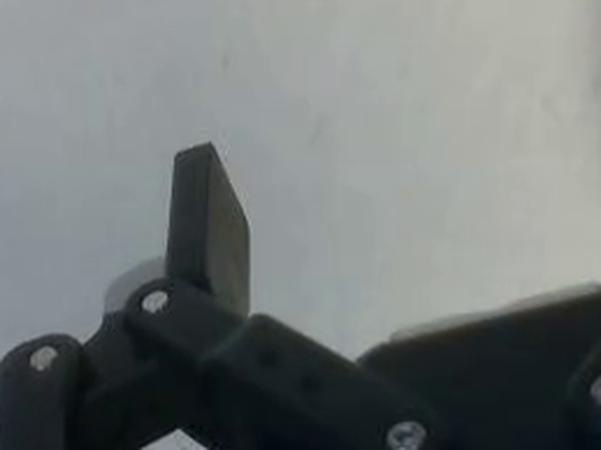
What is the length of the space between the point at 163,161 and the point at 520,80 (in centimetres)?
13.3

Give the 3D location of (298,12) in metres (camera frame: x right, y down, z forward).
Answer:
(-0.001, -0.072, 0.486)

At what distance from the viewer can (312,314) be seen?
1.849ft

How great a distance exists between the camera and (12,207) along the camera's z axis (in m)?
0.540

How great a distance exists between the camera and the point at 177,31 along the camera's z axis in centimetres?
49.2

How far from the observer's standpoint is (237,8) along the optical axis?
1.594 ft

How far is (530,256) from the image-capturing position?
54.2 cm

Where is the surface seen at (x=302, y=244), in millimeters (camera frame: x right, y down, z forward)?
(1, 8, 543)

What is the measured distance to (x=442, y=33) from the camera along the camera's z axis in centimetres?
48.8

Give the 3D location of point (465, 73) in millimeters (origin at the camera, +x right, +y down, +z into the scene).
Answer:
(57, -53, 496)

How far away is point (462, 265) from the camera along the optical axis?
0.546 meters

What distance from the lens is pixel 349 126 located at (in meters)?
0.511

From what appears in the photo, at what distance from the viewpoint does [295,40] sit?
1.615ft

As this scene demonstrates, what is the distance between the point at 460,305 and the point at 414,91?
0.099 meters
